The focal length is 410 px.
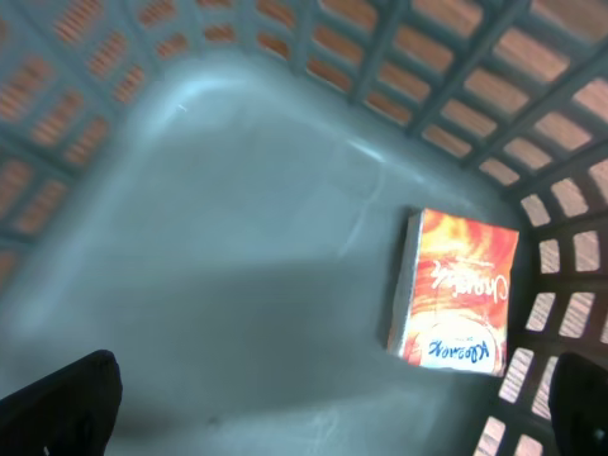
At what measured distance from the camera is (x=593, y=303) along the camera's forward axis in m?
0.17

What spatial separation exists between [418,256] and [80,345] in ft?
0.57

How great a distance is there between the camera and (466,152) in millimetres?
211

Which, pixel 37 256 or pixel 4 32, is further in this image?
pixel 37 256

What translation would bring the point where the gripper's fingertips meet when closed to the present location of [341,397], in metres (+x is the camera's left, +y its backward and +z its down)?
(-0.015, -0.118, 0.054)

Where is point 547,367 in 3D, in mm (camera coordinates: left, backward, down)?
(-111, -180, 64)

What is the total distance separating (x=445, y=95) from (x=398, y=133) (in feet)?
0.15

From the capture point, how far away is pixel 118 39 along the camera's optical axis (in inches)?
7.20

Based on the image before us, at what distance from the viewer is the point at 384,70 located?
0.615ft

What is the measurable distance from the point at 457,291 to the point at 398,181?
0.07 meters

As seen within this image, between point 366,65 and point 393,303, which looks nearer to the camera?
point 366,65

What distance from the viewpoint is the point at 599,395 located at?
0.236 feet

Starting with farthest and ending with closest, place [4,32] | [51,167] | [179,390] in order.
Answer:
[179,390], [51,167], [4,32]

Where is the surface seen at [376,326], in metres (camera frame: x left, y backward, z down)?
(-0.040, -0.221, 0.053)

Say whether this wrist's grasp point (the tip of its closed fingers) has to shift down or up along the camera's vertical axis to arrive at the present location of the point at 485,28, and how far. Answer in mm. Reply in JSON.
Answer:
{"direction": "up", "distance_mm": 105}

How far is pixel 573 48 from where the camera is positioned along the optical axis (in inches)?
5.19

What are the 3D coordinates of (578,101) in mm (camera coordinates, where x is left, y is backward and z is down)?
(-103, -148, -47)

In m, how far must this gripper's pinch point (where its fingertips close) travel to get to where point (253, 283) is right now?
0.13

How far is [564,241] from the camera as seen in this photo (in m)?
0.20

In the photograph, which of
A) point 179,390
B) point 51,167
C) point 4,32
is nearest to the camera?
point 4,32

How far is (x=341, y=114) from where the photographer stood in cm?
23.2

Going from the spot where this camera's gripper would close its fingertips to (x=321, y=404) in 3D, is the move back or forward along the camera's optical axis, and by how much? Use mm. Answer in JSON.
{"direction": "forward", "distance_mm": 117}

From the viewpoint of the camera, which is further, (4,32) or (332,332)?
(332,332)

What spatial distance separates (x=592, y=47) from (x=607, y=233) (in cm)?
8.5

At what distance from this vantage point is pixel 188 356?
21.2cm

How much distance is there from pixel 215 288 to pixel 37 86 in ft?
0.38

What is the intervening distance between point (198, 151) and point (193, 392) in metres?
0.13
